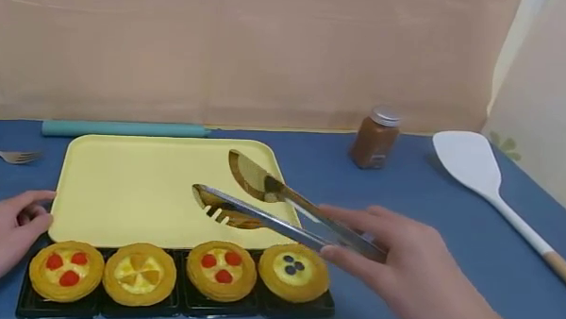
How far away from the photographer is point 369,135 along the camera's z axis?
0.722 m

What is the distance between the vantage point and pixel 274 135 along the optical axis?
0.797 meters

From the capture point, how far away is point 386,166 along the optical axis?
2.530 feet

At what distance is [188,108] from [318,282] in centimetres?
36.3

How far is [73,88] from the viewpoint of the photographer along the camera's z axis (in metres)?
0.646

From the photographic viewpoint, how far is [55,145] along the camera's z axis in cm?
62.5

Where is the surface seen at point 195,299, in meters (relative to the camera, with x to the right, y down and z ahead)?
(-0.092, 0.159, 0.487)

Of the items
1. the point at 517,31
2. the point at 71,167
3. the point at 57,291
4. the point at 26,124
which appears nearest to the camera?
the point at 57,291

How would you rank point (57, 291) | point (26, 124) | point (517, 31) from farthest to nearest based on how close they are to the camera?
point (517, 31), point (26, 124), point (57, 291)

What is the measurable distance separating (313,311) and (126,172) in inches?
11.45

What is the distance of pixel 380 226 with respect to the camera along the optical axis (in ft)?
1.414

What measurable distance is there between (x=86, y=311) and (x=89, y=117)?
14.75 inches

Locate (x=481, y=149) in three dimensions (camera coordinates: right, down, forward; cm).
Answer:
(30.2, -2.3, 80.1)

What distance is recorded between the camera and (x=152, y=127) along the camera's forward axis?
0.698 meters

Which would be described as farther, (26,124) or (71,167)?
(26,124)

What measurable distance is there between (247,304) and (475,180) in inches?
17.17

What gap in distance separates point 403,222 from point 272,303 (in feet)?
0.586

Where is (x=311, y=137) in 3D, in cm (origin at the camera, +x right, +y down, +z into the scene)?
(4.8, -4.4, 81.3)

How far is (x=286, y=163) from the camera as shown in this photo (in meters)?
0.763

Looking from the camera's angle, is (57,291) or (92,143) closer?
(57,291)

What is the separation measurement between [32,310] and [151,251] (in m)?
0.131

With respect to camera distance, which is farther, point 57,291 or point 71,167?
point 71,167

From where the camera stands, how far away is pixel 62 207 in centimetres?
52.7
